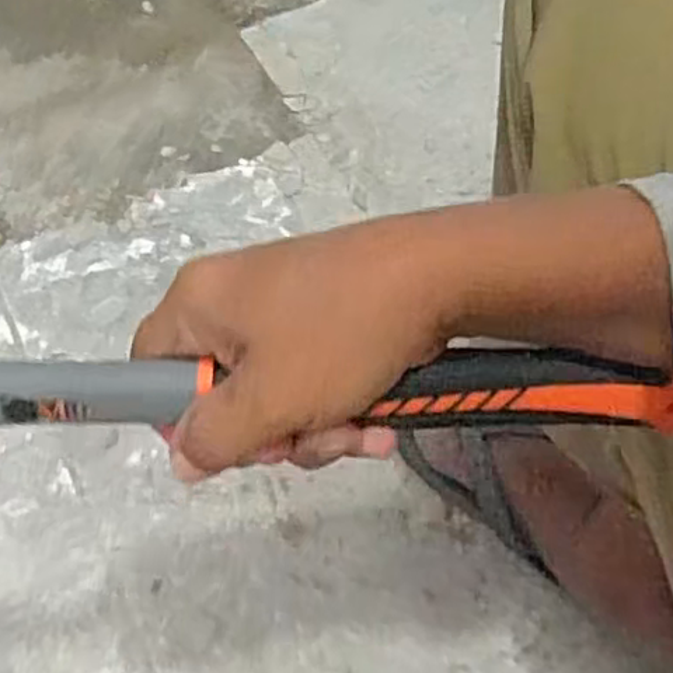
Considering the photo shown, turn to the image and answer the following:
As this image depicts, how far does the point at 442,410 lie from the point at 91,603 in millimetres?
388

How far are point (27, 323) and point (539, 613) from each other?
43.0 centimetres

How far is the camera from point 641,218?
1.007ft

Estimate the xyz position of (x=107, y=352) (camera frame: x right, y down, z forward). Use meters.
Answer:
(-0.179, 0.010, 0.708)

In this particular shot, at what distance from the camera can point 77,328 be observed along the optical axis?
2.343ft

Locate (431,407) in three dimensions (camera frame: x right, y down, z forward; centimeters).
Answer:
(3.4, 2.4, 33.6)

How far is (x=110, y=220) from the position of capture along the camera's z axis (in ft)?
2.473

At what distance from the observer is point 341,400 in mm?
304

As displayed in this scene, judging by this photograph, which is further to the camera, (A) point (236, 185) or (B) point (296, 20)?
(B) point (296, 20)

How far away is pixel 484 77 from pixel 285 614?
49.7 cm

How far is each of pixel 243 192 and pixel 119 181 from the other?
4.33 inches

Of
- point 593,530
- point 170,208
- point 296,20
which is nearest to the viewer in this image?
point 593,530

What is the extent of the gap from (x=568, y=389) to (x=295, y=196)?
0.466 meters

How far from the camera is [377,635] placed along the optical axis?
63.0 cm

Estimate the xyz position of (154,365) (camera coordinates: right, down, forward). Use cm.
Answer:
(-6.6, 0.9, 33.1)

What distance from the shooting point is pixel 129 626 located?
2.057 ft

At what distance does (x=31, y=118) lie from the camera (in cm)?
80.6

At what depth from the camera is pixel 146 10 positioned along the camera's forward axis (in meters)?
0.872

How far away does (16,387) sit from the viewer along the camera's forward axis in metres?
0.322

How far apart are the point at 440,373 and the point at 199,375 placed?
0.087 meters

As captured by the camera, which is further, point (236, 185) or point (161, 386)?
point (236, 185)

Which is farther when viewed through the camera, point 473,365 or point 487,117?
point 487,117

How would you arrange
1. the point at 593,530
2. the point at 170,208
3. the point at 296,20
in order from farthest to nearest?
the point at 296,20 > the point at 170,208 > the point at 593,530
